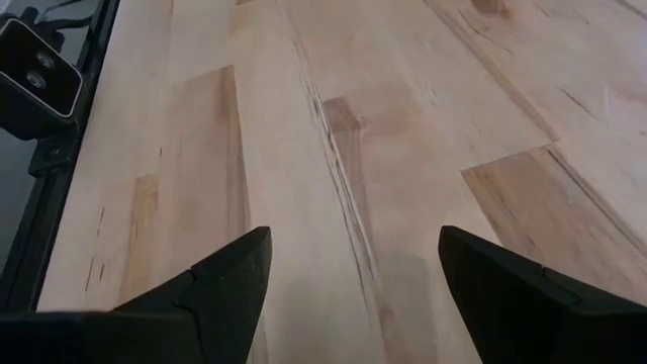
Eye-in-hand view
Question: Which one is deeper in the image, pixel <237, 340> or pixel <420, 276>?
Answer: pixel <420, 276>

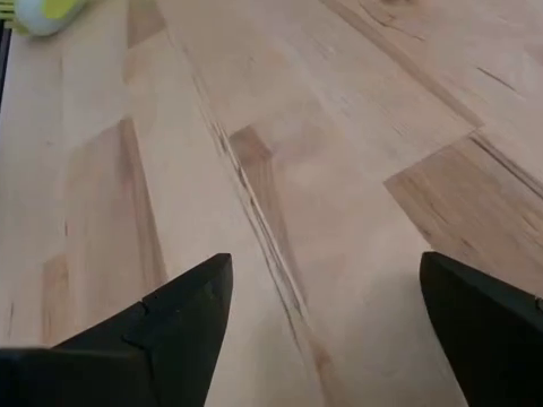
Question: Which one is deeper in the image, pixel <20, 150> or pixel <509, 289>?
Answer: pixel <20, 150>

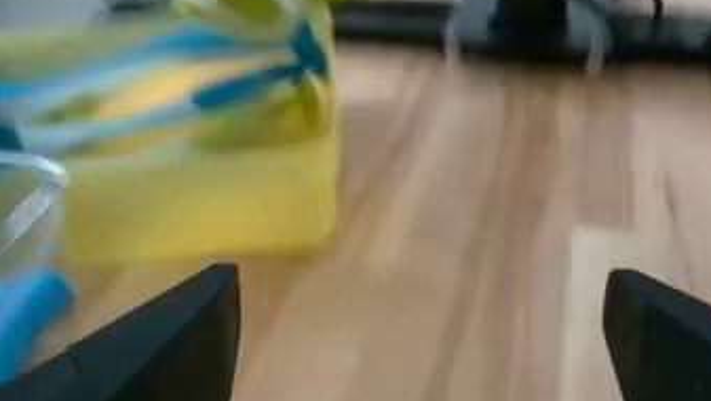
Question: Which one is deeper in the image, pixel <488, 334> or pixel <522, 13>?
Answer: pixel <522, 13>

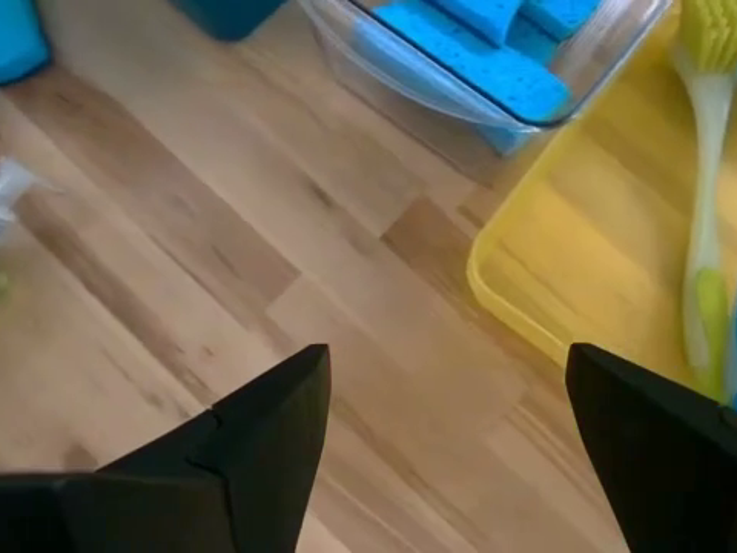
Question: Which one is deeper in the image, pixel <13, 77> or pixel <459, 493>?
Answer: pixel <13, 77>

